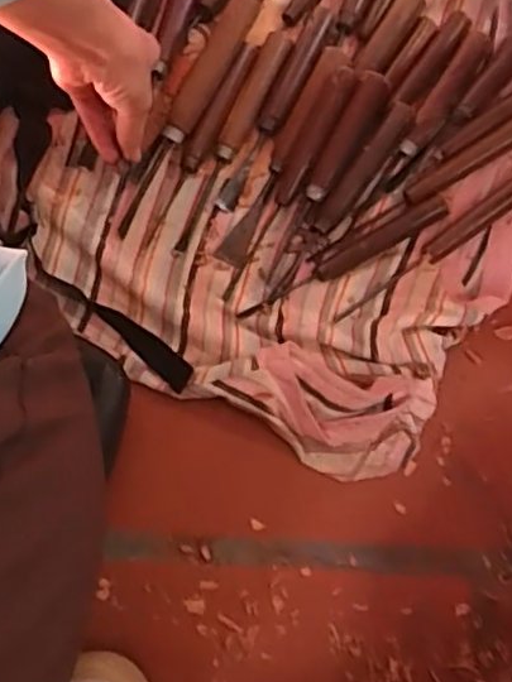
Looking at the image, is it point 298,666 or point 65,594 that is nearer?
point 65,594

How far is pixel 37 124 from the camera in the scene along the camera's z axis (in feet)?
1.795

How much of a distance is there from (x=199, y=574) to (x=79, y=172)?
302mm

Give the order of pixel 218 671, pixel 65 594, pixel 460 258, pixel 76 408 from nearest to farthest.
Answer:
pixel 65 594, pixel 76 408, pixel 218 671, pixel 460 258

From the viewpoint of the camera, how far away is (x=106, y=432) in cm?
46.2

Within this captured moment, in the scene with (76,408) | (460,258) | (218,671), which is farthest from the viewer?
(460,258)

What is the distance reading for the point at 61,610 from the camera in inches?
11.57

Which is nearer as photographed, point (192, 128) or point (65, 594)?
point (65, 594)

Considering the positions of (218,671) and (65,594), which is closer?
(65,594)

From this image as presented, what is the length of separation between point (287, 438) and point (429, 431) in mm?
104

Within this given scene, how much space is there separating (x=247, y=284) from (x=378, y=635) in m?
0.257

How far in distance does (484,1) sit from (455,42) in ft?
0.198

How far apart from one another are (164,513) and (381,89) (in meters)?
0.342

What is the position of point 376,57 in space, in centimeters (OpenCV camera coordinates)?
(9.1, -21.6, 55.7)

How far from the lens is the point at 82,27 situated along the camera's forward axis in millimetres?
404

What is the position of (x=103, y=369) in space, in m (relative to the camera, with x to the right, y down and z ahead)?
(-0.095, 0.017, 0.462)

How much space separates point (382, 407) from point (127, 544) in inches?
7.78

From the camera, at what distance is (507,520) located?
1.738ft

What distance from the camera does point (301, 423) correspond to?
510mm

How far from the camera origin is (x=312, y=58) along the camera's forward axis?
55.6 centimetres

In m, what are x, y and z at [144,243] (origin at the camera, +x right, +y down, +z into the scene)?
(-0.082, -0.072, 0.543)

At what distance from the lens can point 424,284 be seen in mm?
545

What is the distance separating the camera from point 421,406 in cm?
52.3
